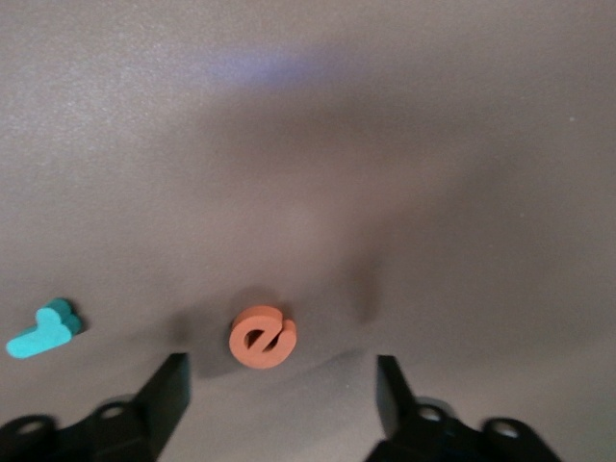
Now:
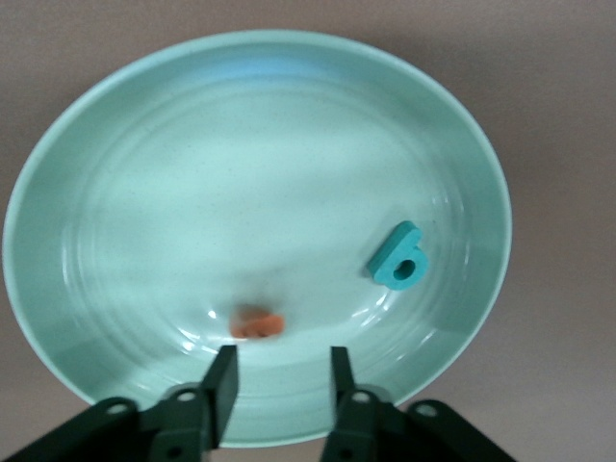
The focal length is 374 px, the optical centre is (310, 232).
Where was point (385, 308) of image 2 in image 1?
out of view
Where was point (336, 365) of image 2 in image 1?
on the gripper
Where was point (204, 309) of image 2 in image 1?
out of view
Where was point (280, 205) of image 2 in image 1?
out of view
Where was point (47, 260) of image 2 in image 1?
out of view
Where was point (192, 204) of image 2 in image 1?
out of view
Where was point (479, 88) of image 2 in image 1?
out of view
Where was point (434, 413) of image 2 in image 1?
on the gripper
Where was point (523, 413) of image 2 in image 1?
out of view
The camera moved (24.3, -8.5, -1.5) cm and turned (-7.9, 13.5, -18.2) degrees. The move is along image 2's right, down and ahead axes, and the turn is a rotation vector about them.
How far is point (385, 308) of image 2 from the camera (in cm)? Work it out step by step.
Same point in image 1: out of view, so can't triangulate
Depth ≈ 19.3 cm
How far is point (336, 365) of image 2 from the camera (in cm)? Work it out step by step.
Same point in image 1: it moves with the camera, so can't triangulate
Depth ≈ 14.0 cm
